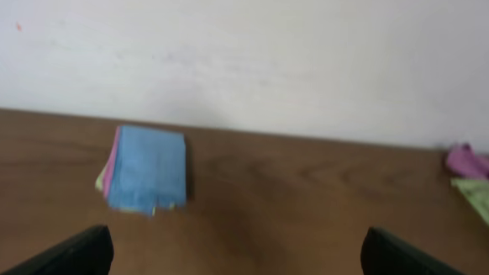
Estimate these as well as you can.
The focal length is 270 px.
Operator: How far are the tips of the gripper jaws from the blue cloth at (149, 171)?
Robot: about 14.4 in
